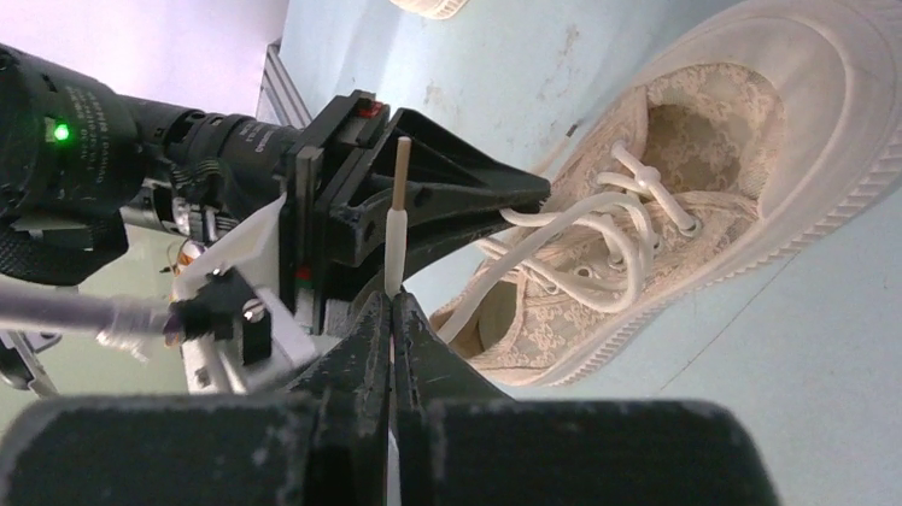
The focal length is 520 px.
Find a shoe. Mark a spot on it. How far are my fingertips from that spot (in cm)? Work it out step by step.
Where the fingertips would meet: at (392, 299), depth ≈ 14.9 cm
Shoe: at (741, 152), depth ≈ 19.1 cm
Ahead = object depth - fingertip depth = 19.1 - 14.9 = 4.2 cm
Right of the fingertips ≈ 12.9 cm
Down from the fingertips ≈ -4.9 cm
Straight-line distance = sqrt(ahead^2 + right^2 + down^2) = sqrt(4.2^2 + 12.9^2 + (-4.9)^2) = 14.4 cm
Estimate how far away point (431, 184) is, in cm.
20.5
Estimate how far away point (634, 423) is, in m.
0.03
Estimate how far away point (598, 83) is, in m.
0.30
